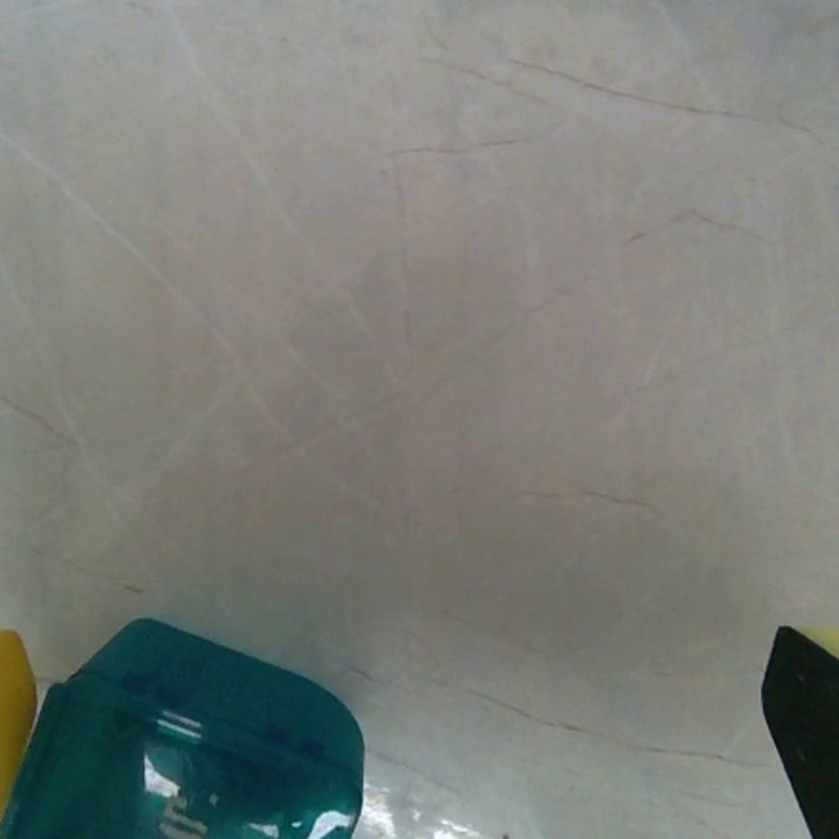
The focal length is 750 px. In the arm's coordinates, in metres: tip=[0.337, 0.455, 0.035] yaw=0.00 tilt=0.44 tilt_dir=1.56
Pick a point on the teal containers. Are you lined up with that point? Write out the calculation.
Teal containers: pixel (191, 741)
Where the gripper would land: (397, 623)
Gap right in the picture ≈ -0.025 m
Gap up in the picture ≈ -0.006 m
Picture right, in the arm's axes = (cos(yaw), sin(yaw)) = (cos(0.00), sin(0.00)) = (1.000, 0.000)
Picture up, in the arm's axes = (-sin(yaw), cos(yaw)) = (0.000, 1.000)
Move = gap right × picture right + gap up × picture up = -0.025 × (1.000, 0.000) + (-0.006) × (0.000, 1.000) = (-0.025, -0.006) m
Goal = tip + move = (0.337, 0.455) + (-0.025, -0.006) = (0.312, 0.449) m
Distance to move = √((-0.025)² + (-0.006)²) = 0.026 m
Lined up (within 0.02 m)? 0.026 ≥ 0.02, so no
